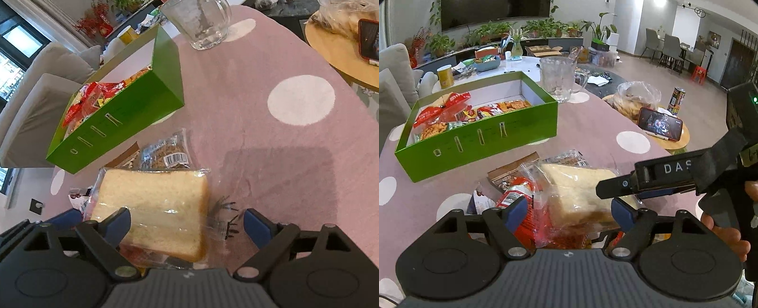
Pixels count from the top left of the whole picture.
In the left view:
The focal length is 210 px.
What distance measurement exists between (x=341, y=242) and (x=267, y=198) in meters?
0.092

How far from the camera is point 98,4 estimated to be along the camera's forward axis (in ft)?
5.997

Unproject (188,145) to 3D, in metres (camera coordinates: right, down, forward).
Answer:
(0.000, -0.010, 0.234)

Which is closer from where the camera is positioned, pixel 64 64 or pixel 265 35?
pixel 265 35

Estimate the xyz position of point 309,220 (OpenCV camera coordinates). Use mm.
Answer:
(87, 48, 127)

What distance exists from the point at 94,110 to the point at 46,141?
54.7cm

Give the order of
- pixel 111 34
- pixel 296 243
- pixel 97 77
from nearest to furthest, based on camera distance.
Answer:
pixel 296 243
pixel 97 77
pixel 111 34

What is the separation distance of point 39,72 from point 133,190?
691 mm

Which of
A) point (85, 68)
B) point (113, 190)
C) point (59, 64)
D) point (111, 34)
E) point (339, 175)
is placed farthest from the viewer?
point (111, 34)

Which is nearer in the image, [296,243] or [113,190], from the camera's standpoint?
[296,243]

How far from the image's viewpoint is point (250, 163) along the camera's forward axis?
0.179m

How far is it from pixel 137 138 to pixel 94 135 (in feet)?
0.236

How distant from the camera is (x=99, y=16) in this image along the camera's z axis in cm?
193.1

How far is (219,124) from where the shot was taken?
22.4cm

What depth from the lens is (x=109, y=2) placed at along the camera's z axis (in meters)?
1.843

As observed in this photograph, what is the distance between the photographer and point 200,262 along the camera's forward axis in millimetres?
128

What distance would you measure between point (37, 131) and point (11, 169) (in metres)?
0.740

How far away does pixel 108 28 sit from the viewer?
2.057 metres

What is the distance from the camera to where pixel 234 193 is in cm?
17.4

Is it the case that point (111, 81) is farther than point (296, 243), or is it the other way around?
point (111, 81)

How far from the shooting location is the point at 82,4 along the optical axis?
1795 millimetres

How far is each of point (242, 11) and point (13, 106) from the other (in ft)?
2.730

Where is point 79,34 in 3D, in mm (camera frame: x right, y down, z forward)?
(-1331, -1471, 1970)
